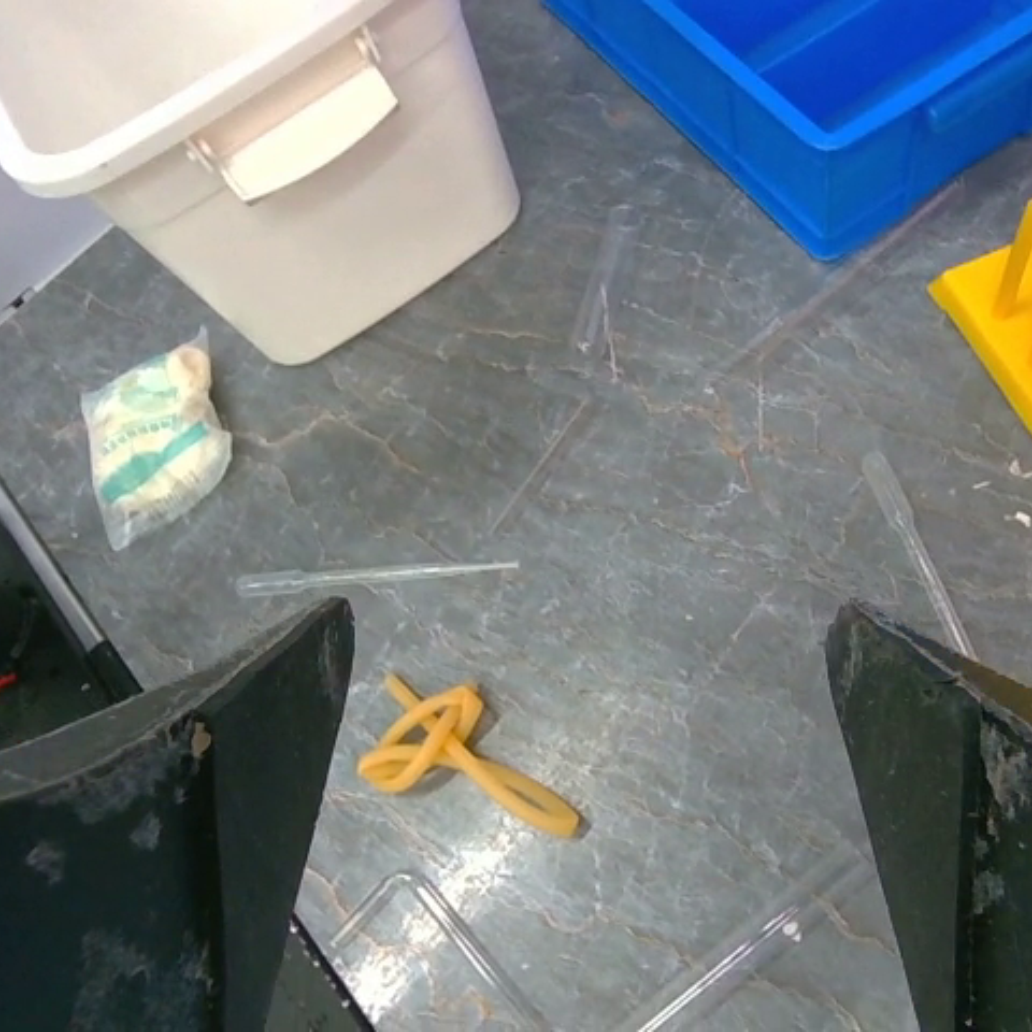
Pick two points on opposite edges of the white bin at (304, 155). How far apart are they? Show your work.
Real span ≈ 24.6 cm
Edge pixels: (18, 181), (512, 181)
Span in the image = 512 - 18 = 494 px
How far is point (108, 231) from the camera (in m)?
0.606
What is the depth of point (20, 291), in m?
0.660
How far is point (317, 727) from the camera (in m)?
0.132
